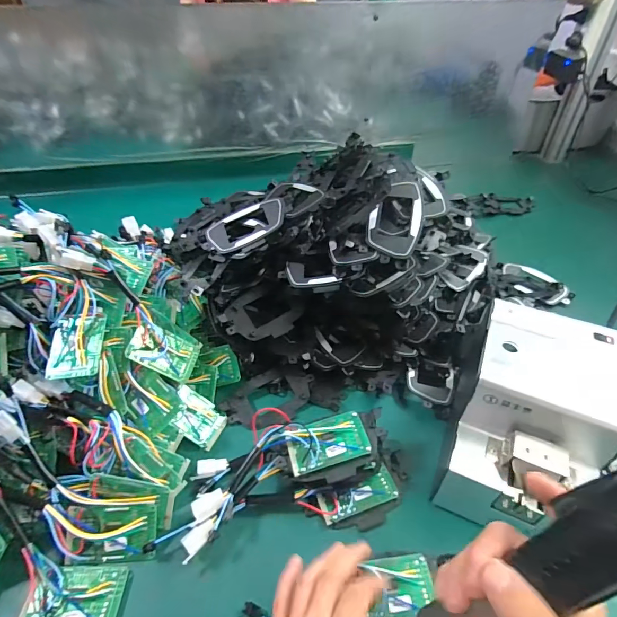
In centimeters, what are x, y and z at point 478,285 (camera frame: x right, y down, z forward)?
(21.8, -3.0, 50.1)

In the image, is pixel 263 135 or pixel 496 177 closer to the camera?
pixel 496 177

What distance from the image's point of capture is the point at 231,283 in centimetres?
52.3

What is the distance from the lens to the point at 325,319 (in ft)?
1.73

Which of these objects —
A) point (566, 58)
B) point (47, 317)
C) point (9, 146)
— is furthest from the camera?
point (9, 146)

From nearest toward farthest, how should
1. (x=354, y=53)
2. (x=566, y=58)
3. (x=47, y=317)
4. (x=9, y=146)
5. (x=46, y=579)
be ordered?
(x=46, y=579) → (x=47, y=317) → (x=566, y=58) → (x=9, y=146) → (x=354, y=53)

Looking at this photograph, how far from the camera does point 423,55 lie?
4.451 ft

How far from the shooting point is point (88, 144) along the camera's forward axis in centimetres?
107.3

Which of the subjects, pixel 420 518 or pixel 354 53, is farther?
pixel 354 53

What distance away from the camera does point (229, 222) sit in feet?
1.64

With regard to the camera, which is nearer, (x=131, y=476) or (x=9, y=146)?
(x=131, y=476)

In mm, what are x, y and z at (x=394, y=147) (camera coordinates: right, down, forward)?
(211, -398, 965)

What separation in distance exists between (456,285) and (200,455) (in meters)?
0.40

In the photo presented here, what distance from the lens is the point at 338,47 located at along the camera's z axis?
1407 millimetres

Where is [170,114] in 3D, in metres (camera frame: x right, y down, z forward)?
(-0.402, -0.566, 1.141)

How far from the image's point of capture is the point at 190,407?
0.46m

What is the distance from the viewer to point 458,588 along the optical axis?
0.23 meters

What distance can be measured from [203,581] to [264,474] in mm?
104

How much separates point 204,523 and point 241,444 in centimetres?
9.8

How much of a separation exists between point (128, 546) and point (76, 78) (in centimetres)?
124.9

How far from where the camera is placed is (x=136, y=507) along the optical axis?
1.239ft

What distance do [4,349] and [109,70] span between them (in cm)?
115.1

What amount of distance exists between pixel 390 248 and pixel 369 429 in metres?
0.20
